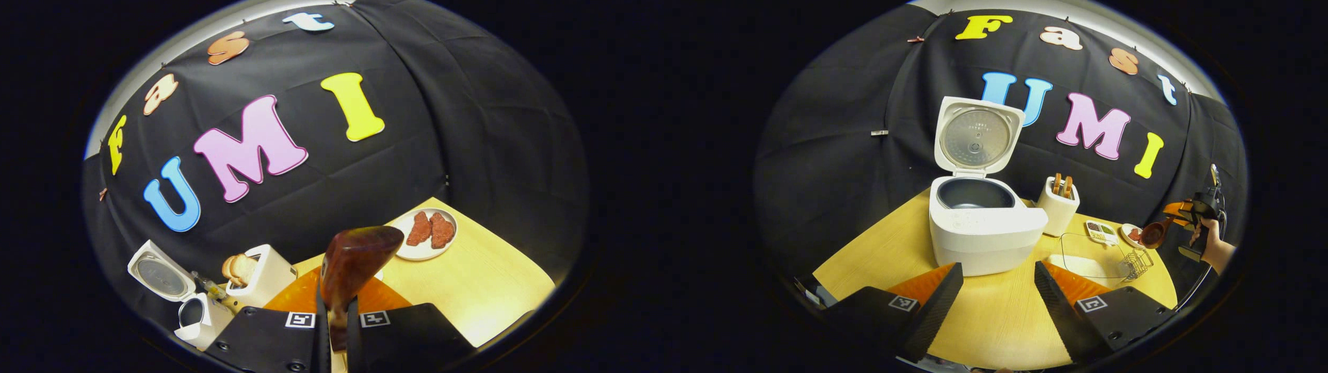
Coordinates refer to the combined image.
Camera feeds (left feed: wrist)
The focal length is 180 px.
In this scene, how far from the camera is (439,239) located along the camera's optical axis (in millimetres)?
348

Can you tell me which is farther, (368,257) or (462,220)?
(462,220)

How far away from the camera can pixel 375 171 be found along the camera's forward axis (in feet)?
2.12

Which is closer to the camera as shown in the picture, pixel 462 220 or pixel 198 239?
pixel 462 220

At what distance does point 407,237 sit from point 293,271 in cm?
37.4

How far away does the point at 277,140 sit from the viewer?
0.55 meters

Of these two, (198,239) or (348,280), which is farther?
(198,239)

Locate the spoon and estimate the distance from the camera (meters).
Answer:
[353,262], 0.061 meters

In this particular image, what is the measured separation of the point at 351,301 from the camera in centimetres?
7.6

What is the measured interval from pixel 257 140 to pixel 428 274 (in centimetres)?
67.4

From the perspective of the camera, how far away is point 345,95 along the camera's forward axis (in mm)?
557

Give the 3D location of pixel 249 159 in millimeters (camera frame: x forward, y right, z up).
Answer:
(545, -290, 107)

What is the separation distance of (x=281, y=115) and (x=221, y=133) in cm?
23.1

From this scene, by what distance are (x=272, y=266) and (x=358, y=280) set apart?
432 millimetres

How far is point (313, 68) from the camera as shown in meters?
0.51

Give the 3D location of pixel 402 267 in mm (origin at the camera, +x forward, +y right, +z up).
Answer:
(354, 176, -227)

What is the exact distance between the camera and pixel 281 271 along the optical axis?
0.43m

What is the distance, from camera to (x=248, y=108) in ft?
1.64
